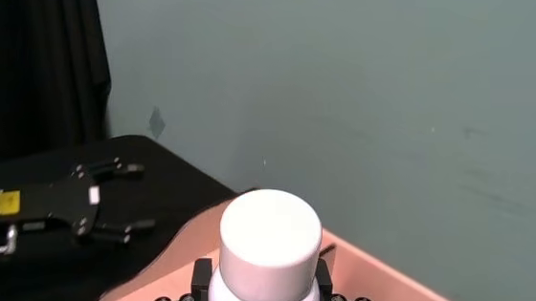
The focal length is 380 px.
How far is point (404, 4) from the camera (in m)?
0.383
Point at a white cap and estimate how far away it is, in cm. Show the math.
Position in the image: (269, 227)
Endpoints: (220, 247), (319, 250)
Span in the image = sqrt((319 - 220)^2 + (250 - 247)^2) = 99 px
Real span: about 3.1 cm
Depth = focal length * real span / span in the image = 380 * 3.1 / 99 = 11.9 cm
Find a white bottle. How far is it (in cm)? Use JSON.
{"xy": [262, 288], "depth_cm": 11.8}
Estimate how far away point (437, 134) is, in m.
0.391
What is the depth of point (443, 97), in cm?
37.7
